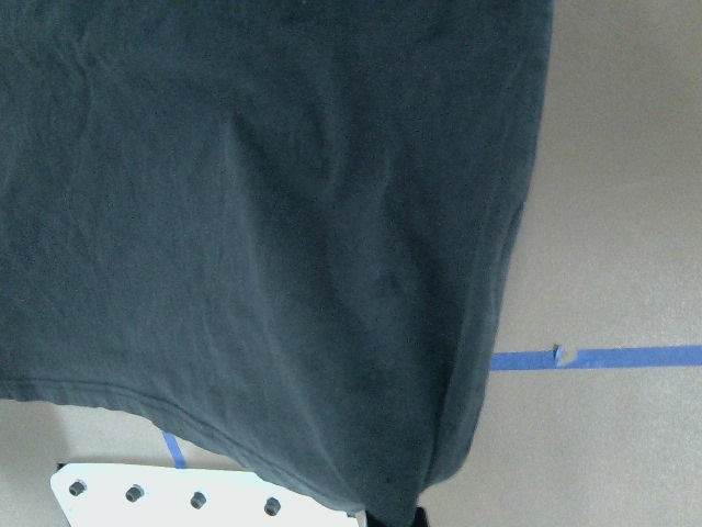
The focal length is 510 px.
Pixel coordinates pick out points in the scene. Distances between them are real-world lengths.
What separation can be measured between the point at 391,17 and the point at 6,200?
10.87 inches

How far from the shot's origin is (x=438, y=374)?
0.786 feet

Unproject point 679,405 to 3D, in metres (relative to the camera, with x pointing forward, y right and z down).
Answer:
(0.231, 0.150, 0.066)

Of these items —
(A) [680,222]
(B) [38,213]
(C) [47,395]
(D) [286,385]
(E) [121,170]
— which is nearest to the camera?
(A) [680,222]

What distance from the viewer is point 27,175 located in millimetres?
317

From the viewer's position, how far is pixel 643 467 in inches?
9.74

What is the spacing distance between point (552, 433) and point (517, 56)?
181 mm

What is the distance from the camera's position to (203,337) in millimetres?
301

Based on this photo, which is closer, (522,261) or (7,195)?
(522,261)

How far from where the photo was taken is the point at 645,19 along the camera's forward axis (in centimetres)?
18.7

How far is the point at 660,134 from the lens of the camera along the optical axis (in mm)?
197

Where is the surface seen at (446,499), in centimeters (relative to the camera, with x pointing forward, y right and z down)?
(29.5, 5.5, 13.8)

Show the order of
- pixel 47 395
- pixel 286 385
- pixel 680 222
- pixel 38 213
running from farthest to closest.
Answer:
pixel 47 395, pixel 38 213, pixel 286 385, pixel 680 222

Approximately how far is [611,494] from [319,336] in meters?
0.170

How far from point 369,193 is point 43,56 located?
7.88 inches

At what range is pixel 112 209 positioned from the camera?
0.305m

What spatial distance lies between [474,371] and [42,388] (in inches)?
12.67

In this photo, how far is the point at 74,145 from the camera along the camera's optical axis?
297mm

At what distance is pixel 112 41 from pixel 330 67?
11.9 cm

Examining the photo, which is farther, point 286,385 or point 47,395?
point 47,395

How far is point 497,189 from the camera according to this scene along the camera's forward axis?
22.3 centimetres

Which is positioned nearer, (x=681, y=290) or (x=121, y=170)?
(x=681, y=290)

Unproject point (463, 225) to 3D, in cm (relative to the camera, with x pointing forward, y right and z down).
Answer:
(23.2, 5.1, -1.7)
